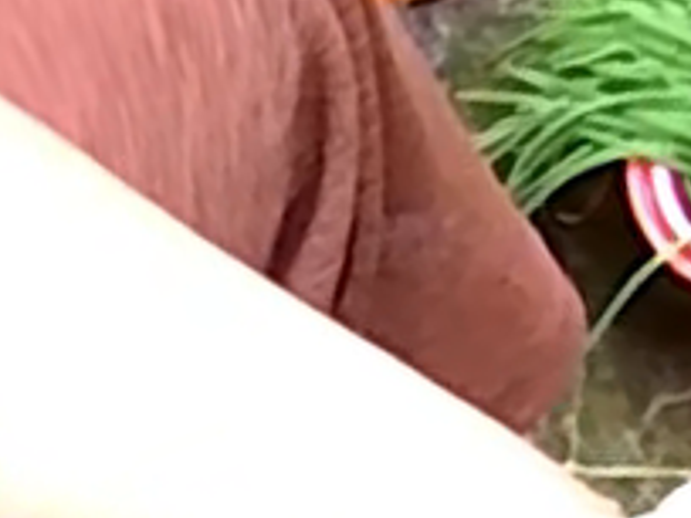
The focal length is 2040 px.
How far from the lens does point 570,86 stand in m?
0.697

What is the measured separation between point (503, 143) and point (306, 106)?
34.3 cm

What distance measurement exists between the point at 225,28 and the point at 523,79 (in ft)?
1.274

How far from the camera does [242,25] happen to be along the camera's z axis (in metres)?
0.332

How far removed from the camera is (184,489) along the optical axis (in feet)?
0.783

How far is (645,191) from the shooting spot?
2.225 ft

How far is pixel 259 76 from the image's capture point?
340 millimetres

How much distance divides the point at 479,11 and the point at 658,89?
186mm

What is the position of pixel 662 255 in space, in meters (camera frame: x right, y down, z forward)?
(0.103, -0.001, 0.661)

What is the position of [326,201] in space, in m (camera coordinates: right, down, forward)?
(-0.003, -0.011, 0.377)

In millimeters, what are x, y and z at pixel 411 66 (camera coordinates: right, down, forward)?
(16, -46, 489)

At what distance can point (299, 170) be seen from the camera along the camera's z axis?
379mm

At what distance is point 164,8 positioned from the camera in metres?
0.322

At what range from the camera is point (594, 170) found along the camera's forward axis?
0.685 metres

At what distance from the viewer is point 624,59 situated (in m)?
0.690
